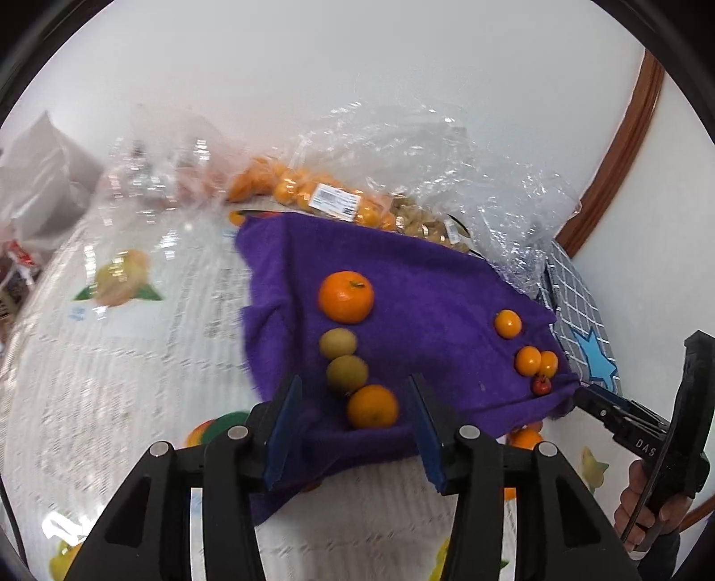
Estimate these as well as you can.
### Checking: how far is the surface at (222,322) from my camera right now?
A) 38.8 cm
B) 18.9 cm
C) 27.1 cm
B) 18.9 cm

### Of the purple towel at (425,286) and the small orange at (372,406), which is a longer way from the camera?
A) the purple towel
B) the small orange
A) the purple towel

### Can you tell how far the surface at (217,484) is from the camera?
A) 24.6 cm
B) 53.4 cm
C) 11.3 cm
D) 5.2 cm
D) 5.2 cm

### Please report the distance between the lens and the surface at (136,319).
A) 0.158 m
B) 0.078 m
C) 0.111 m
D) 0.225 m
A) 0.158 m

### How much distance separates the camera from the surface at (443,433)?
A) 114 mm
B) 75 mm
B) 75 mm

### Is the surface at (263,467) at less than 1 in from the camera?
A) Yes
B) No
B) No

